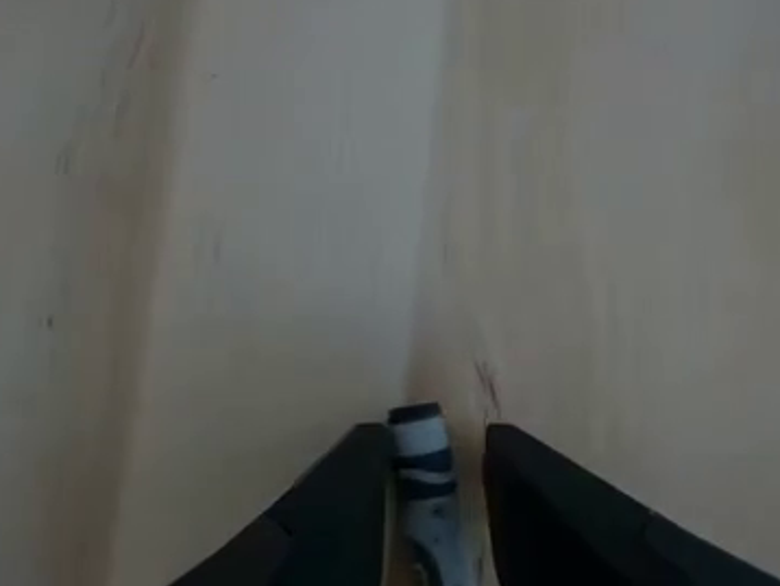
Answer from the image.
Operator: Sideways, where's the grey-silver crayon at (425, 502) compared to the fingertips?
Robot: Left 0.3cm.
